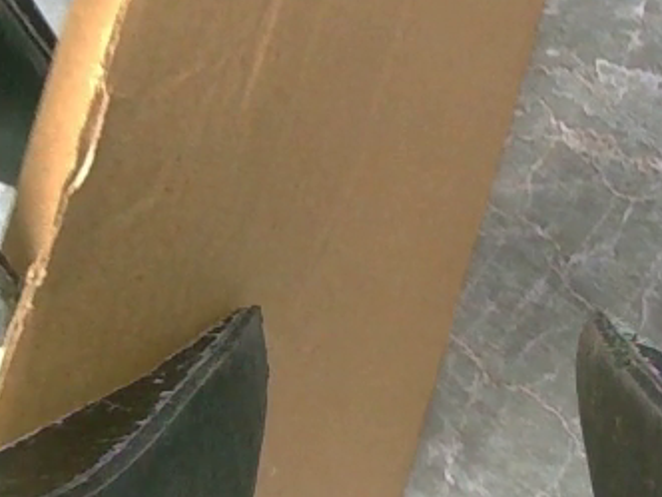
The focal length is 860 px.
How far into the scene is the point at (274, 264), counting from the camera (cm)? Close to 17.0 cm.
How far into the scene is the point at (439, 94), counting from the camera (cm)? Close to 20.8 cm.
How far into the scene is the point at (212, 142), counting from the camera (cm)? Close to 14.3 cm.
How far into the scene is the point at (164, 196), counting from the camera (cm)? Close to 13.8 cm.
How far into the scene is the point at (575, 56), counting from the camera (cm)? Close to 24.7 cm.
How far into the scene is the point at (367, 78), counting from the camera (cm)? Close to 17.8 cm.
